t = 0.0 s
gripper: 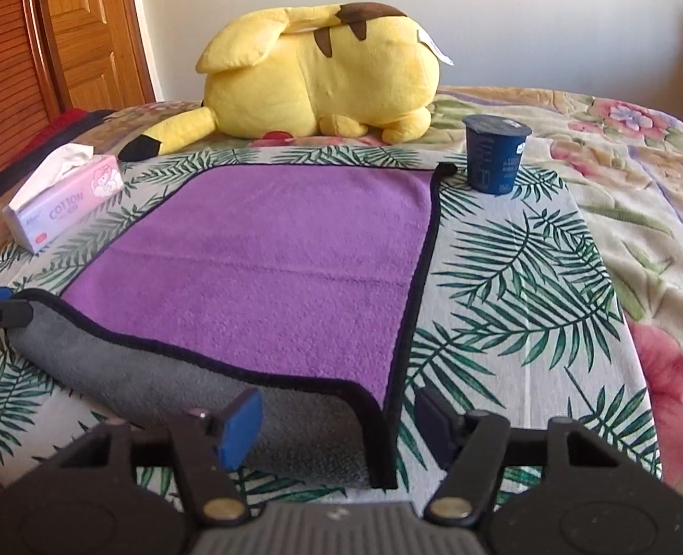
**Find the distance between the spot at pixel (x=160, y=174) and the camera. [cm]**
Somewhere near 46.3 cm.

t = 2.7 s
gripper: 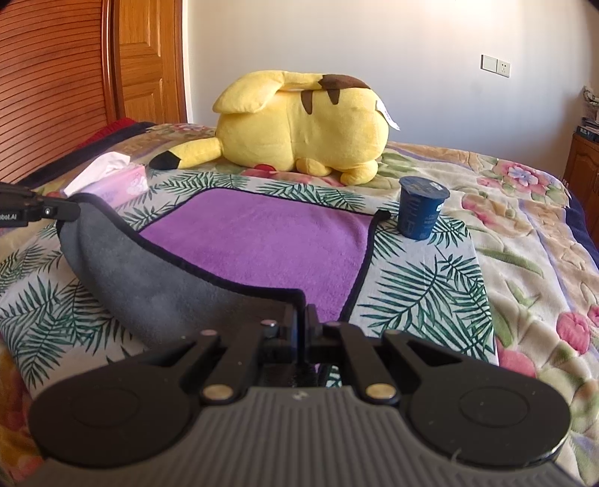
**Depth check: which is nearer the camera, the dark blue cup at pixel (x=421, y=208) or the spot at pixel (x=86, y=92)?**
I'd say the dark blue cup at pixel (x=421, y=208).

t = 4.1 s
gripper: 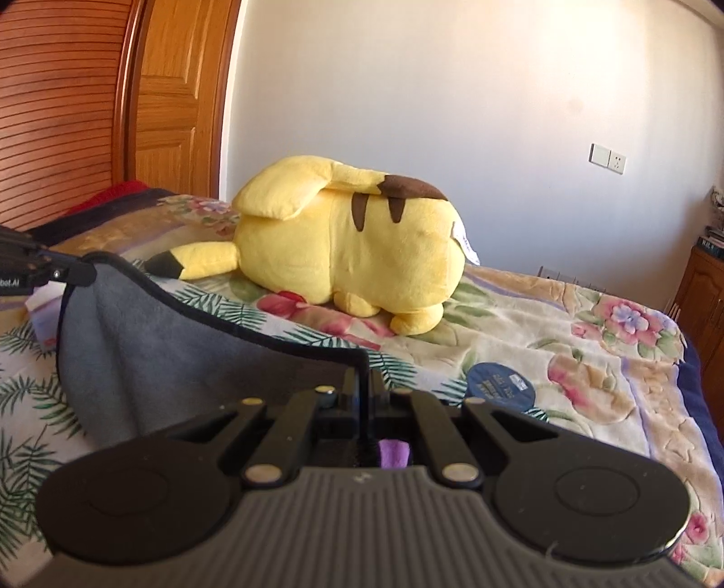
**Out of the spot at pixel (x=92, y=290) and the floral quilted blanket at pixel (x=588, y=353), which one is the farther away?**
My answer is the floral quilted blanket at pixel (x=588, y=353).

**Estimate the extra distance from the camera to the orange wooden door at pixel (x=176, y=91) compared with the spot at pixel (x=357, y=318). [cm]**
About 69.9 cm further away.

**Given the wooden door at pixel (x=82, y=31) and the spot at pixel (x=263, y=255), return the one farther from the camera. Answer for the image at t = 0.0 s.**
The wooden door at pixel (x=82, y=31) sits farther back.

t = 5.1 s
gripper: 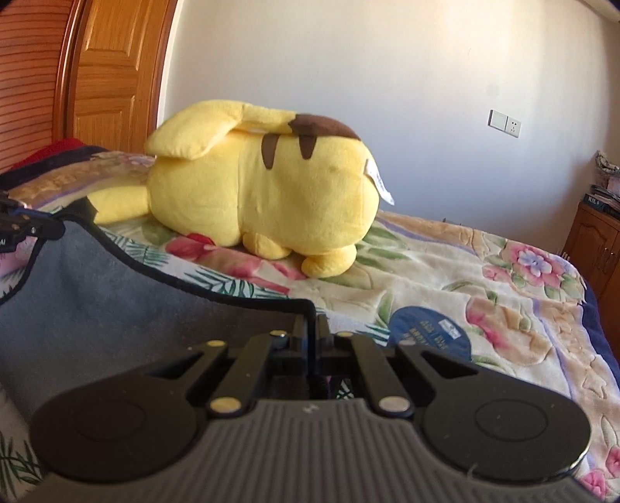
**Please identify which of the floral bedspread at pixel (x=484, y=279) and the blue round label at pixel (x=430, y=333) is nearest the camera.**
Should be the blue round label.

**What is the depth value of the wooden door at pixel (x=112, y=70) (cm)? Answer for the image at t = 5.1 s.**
The depth is 98.3 cm.

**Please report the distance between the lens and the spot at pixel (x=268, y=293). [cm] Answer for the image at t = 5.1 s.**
Close to 30.5 cm.

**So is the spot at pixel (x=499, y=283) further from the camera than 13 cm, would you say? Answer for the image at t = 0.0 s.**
Yep.

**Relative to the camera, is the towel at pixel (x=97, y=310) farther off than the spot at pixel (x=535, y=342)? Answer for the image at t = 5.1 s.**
Nope.

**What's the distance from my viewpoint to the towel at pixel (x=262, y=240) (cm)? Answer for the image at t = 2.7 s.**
The camera is 31.9 cm from the towel at pixel (x=262, y=240).

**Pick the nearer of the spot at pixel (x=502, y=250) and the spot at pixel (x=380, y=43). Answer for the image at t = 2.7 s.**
That's the spot at pixel (x=502, y=250).

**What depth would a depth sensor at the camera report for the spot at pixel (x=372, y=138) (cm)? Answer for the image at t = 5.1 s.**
The camera is 126.7 cm from the spot at pixel (x=372, y=138).

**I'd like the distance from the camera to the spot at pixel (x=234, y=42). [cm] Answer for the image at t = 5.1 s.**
About 121.9 cm from the camera.

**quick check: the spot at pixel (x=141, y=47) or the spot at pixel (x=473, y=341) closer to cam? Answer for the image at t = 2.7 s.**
The spot at pixel (x=473, y=341), it seems.

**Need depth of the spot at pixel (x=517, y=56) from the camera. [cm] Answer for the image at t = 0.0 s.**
That's 120.5 cm.

